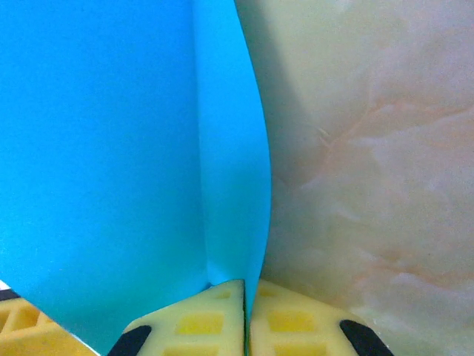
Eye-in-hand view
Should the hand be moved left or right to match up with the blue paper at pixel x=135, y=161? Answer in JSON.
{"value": "left"}
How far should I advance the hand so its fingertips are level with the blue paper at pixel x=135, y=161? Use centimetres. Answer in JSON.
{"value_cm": 0.7}
